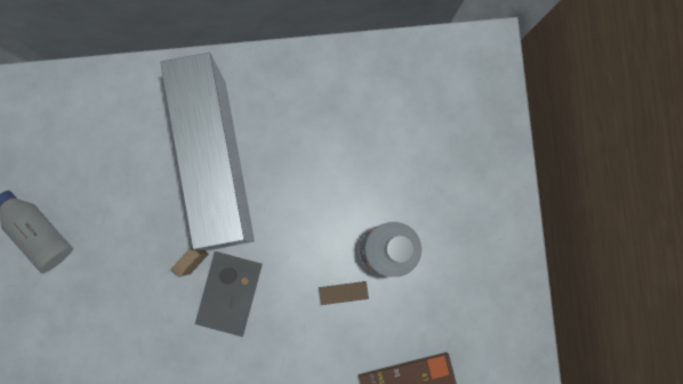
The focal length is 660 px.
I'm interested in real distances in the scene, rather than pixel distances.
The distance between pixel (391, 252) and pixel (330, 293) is 0.198 m.
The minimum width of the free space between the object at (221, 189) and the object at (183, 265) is 0.007 m.
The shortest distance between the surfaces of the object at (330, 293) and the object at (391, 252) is 0.016 m.
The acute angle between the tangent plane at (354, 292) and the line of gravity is 90°.
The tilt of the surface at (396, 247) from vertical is 89°.
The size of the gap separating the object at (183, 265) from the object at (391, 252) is 0.214 m.
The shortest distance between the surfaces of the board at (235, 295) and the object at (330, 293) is 0.085 m.
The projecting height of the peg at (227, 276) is 0.016 m.
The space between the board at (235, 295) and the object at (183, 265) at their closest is 0.007 m.
